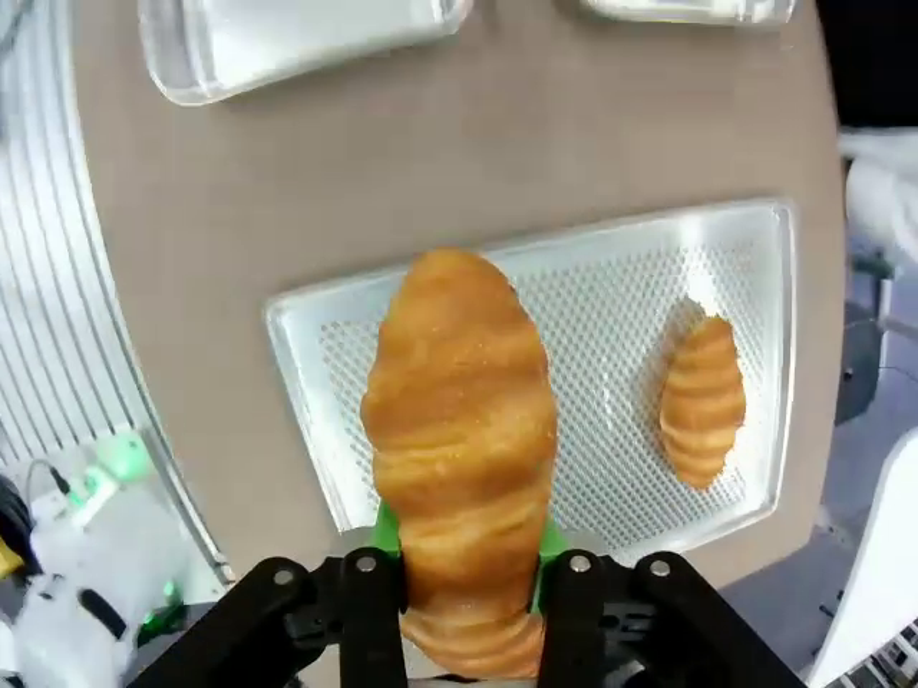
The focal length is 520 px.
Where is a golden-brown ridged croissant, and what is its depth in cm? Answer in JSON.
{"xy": [459, 416], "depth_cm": 10.4}
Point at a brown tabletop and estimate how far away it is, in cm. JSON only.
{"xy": [431, 144], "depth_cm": 31.5}
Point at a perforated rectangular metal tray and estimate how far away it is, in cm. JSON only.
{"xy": [603, 287], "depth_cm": 35.9}
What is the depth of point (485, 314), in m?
0.108
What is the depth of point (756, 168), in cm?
34.6
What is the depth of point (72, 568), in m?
0.364
